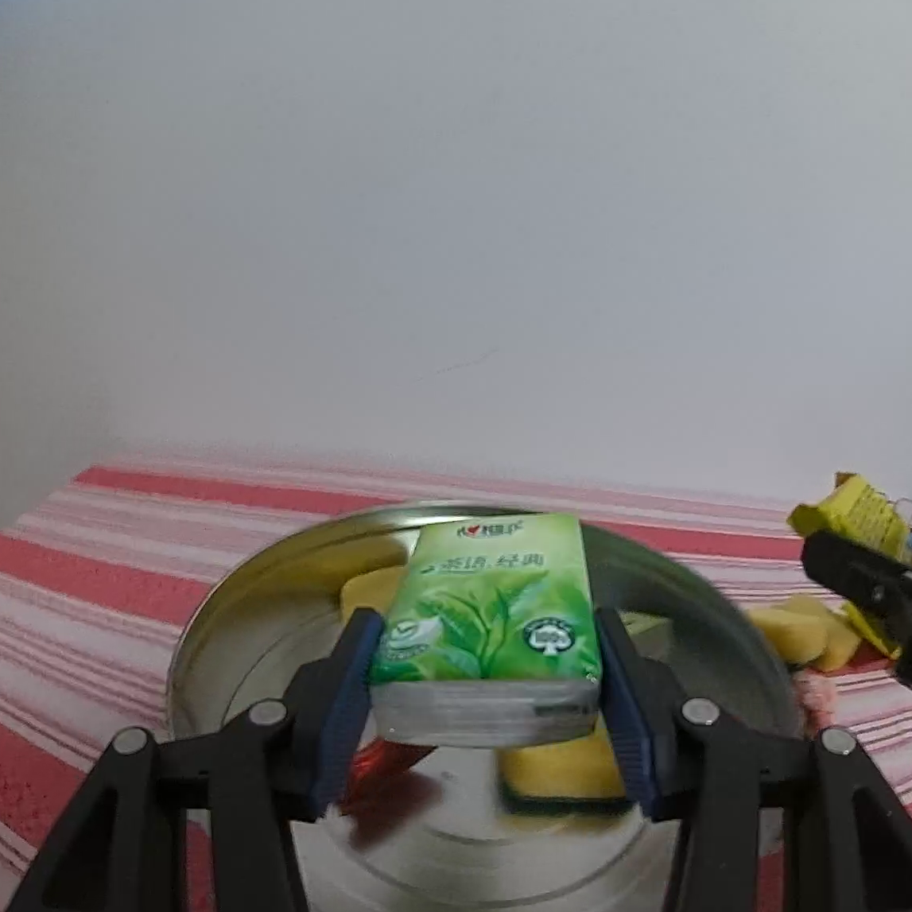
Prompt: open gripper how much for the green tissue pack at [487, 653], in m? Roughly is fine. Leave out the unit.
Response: 0.05

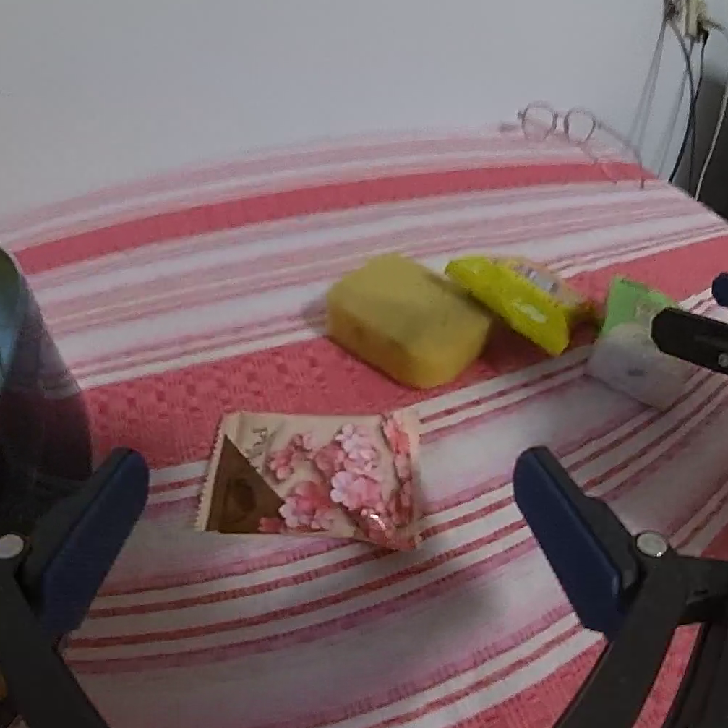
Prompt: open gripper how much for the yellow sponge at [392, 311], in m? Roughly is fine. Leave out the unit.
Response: 0.07

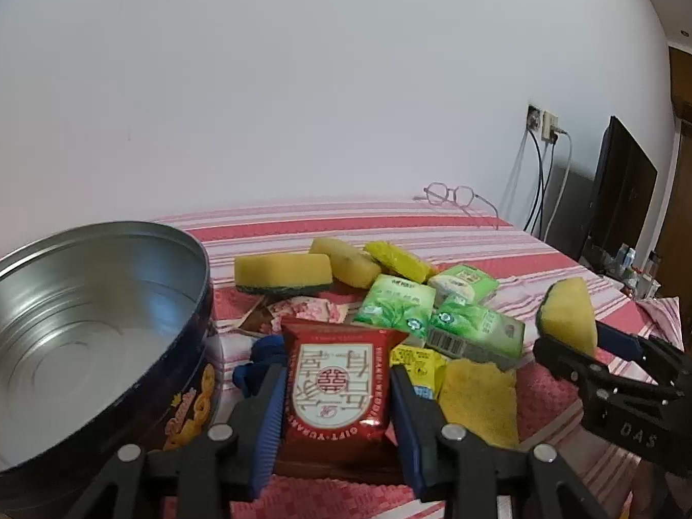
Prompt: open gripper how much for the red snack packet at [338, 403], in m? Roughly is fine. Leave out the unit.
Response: 0.03

